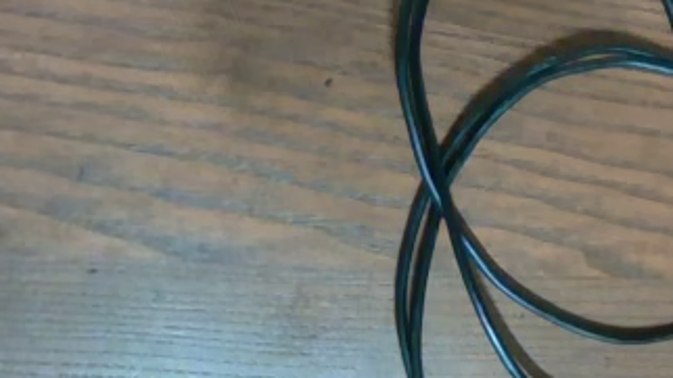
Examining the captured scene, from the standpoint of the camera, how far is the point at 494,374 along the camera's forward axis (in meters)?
0.273

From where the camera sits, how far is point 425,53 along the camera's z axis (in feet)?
0.880

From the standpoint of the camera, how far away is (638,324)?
278 millimetres

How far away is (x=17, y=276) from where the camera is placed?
0.846 ft

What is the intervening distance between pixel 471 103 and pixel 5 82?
0.558ft

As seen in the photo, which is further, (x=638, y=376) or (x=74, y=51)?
(x=638, y=376)

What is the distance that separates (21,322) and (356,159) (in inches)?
5.26

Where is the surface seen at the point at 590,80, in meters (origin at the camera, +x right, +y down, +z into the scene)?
(0.107, -0.046, 0.274)

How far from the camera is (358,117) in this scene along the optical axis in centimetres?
26.6

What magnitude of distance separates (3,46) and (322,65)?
0.366ft

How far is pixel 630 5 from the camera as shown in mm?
275

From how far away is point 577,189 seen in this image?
0.901 feet

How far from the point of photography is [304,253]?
0.873ft

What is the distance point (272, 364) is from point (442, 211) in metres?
0.088

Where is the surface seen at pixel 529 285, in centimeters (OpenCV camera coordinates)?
(8.1, 4.0, 27.4)

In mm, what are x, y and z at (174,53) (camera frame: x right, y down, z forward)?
(-58, -50, 261)

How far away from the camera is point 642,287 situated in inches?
10.95

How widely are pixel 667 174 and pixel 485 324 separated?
0.107m
